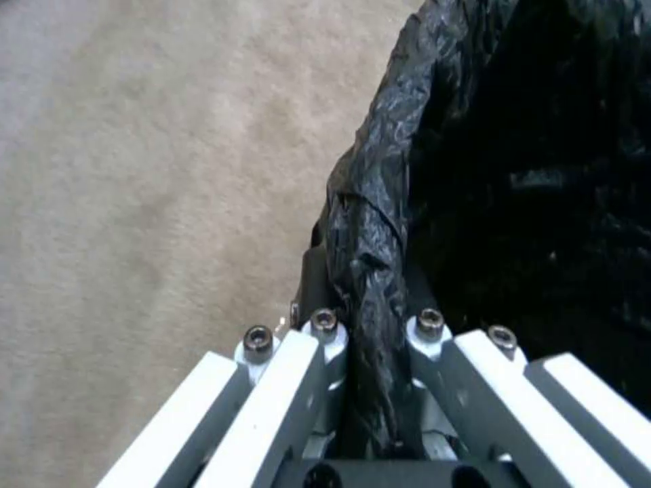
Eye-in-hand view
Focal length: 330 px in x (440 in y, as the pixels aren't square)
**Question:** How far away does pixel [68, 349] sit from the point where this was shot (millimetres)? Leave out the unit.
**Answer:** 336

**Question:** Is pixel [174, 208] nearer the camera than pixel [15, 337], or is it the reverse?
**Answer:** pixel [15, 337]

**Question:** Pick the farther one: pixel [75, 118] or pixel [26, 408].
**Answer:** pixel [75, 118]

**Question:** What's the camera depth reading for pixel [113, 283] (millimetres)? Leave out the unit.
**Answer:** 377

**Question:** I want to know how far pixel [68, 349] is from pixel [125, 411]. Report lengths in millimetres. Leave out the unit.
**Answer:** 76

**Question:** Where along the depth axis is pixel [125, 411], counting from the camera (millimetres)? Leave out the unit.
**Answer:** 332

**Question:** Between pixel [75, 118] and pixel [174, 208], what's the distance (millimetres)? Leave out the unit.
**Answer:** 166

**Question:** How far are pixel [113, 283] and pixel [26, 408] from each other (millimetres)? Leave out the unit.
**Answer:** 113

